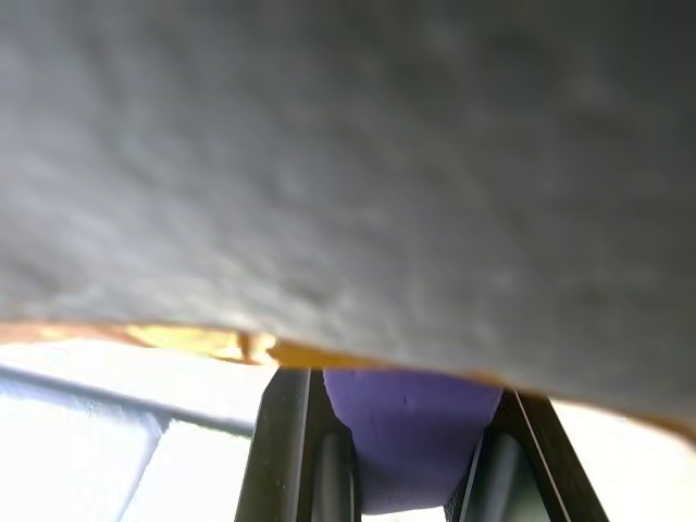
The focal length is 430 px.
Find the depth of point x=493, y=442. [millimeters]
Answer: About 66 millimeters.
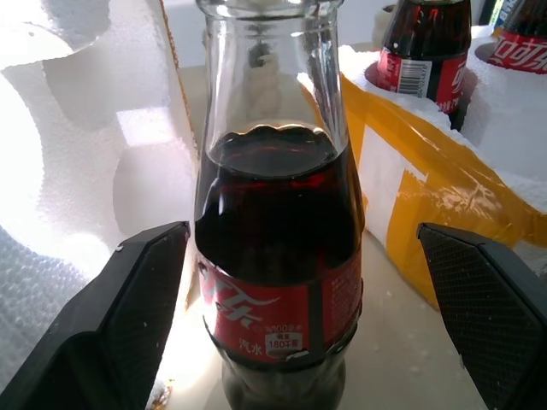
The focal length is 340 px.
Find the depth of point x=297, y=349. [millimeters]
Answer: About 105 millimeters.
